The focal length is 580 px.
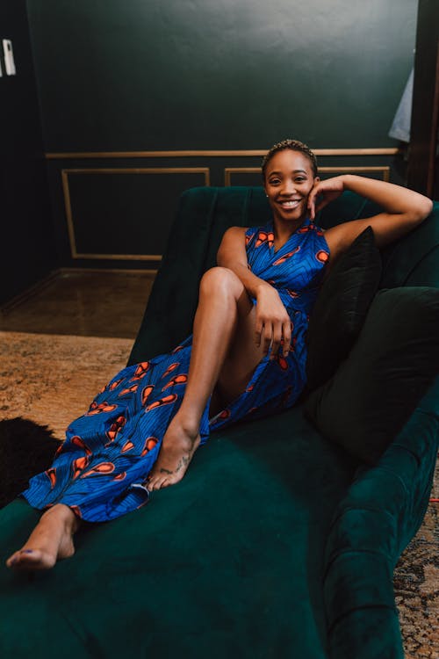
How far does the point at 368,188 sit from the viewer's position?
1.66m

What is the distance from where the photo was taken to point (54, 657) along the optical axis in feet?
3.03

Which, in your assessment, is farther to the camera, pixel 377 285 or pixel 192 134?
pixel 192 134

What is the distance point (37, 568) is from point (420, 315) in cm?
88

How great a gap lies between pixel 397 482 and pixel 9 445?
153cm

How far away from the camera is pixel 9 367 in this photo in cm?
289

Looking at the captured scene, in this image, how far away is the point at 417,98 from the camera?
2.38 metres

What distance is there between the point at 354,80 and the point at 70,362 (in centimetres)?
242

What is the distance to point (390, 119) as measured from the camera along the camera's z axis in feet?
11.9

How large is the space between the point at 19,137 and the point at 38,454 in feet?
8.44

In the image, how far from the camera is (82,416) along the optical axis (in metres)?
1.58

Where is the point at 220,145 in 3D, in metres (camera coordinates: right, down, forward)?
(0.01, -1.24, 3.92)

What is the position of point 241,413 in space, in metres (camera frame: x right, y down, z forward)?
(0.06, 0.22, 1.54)

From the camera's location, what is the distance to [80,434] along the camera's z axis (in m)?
1.46

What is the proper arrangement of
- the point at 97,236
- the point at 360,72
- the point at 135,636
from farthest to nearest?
the point at 97,236
the point at 360,72
the point at 135,636

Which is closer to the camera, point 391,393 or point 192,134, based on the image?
point 391,393

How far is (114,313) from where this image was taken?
365cm

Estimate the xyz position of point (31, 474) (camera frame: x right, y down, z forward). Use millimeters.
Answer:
(-625, 479, 1933)

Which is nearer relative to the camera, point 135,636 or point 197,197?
point 135,636

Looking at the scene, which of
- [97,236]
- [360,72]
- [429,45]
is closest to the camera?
[429,45]

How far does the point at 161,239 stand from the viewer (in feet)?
13.8

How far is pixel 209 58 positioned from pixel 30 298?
6.48 feet

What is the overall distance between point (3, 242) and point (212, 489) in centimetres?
293
